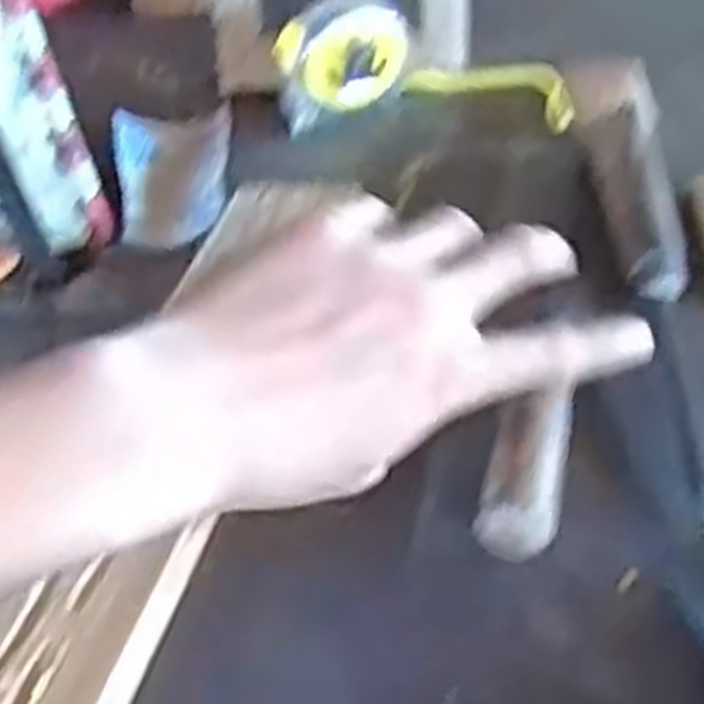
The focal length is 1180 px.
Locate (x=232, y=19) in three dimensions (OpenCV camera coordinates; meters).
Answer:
(-0.066, -0.185, 0.653)

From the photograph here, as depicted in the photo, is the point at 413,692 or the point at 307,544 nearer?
the point at 413,692

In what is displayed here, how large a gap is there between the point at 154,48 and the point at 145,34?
15mm

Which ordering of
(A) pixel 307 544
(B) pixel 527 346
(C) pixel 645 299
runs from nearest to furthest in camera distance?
(B) pixel 527 346 → (A) pixel 307 544 → (C) pixel 645 299

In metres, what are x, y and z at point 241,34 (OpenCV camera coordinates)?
(-0.062, -0.178, 0.662)

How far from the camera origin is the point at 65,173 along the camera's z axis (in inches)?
22.68

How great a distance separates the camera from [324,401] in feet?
1.117

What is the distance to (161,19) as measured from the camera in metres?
0.733

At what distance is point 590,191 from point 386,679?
278 mm

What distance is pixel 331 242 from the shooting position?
0.374m

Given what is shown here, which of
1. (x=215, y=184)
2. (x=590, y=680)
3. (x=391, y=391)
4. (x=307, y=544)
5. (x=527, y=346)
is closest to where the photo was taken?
(x=391, y=391)

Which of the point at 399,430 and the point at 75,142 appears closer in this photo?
the point at 399,430

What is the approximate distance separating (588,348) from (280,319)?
0.113m

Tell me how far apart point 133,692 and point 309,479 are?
135 millimetres

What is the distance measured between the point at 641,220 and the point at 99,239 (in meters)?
0.264

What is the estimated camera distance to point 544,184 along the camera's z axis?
608 mm

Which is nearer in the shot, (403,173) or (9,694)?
(9,694)

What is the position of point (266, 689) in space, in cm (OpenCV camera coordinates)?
(-3.0, 12.0, 42.9)

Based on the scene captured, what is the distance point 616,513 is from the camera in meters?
0.465

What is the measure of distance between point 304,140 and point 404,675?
314 mm

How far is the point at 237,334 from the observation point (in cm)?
34.0

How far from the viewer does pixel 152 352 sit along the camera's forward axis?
0.326 m

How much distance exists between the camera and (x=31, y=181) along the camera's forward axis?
22.39 inches
